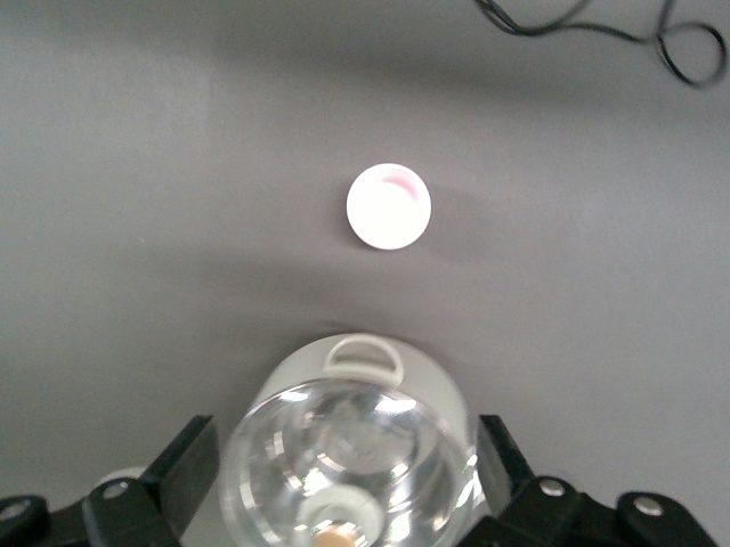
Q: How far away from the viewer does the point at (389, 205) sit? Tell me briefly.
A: I'd say 18.7 inches.
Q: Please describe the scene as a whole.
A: The view looks down on a plain grey surface, with the two black fingers of a gripper at the bottom on either side of a pale, rounded object that has a transparent, reflective top. A small white round item with a faint pink mark lies near the middle of the view. A dark, looping cable is visible in the upper right corner.
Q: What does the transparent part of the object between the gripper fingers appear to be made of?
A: It appears to be made of clear plastic or glass.
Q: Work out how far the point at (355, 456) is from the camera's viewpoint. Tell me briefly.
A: It's 20.7 inches away.
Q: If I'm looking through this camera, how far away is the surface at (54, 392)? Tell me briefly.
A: 22.5 inches from the camera.
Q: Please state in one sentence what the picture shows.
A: A black two-fingered gripper is positioned around a rounded object with a clear, shiny top, with a small white round item lying beyond it on a grey surface.
